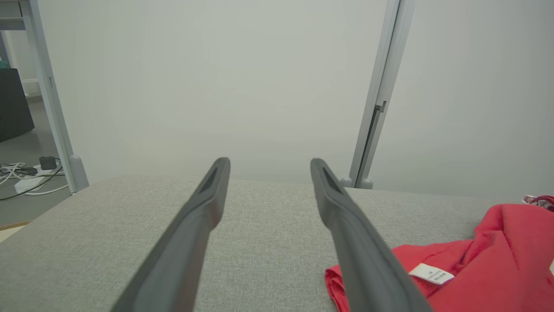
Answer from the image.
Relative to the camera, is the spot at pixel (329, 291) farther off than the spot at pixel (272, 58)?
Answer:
No
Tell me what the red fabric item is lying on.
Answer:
A grey fabric-covered surface
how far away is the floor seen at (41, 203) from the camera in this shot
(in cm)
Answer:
82 cm
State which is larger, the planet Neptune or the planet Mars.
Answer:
Neptune
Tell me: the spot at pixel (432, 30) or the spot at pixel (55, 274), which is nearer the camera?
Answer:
The spot at pixel (55, 274)
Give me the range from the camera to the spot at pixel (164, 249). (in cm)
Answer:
6 cm
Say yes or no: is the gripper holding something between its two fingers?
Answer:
No
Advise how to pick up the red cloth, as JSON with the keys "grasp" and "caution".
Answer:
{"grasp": "pinch a raised fold between the fingers and lift slowly", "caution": "avoid pulling on the white label"}
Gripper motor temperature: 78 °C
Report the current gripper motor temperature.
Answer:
78 °C
